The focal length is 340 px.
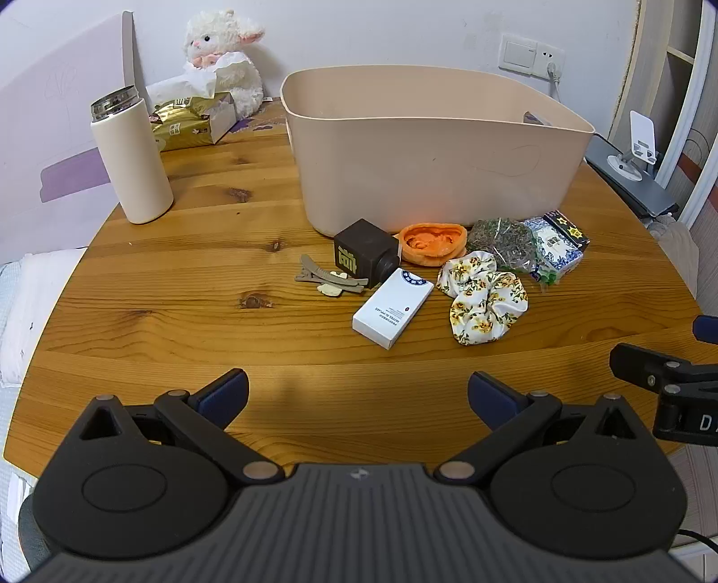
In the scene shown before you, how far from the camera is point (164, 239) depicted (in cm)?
30.2

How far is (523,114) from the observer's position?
34.7 centimetres

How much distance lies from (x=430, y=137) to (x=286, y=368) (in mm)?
187

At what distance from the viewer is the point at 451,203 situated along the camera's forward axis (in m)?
0.269

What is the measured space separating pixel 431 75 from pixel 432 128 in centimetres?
21.8

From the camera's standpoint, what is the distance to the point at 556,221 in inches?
11.33

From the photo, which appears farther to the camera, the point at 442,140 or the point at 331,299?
the point at 331,299

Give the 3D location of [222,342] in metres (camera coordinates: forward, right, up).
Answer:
(0.224, -0.098, -0.037)

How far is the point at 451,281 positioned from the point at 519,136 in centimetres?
13.0

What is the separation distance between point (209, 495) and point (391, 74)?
0.428 meters

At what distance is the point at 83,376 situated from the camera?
0.642 feet

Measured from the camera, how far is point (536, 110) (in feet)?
1.062

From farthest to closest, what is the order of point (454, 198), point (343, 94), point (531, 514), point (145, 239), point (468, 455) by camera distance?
point (343, 94)
point (145, 239)
point (454, 198)
point (468, 455)
point (531, 514)

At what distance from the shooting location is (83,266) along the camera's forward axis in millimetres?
279

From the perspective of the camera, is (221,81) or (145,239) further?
(221,81)

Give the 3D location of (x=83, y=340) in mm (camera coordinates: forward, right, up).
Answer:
(217, -243, -44)

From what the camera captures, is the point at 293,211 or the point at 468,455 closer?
the point at 468,455

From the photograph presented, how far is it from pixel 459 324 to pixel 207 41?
0.594 m

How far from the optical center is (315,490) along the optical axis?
5.4 centimetres

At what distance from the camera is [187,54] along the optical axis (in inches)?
16.83

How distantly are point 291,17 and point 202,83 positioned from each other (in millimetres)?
246

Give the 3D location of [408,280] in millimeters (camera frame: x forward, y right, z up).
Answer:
(244, 36, 7)

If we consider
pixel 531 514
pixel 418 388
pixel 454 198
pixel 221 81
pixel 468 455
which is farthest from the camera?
pixel 221 81
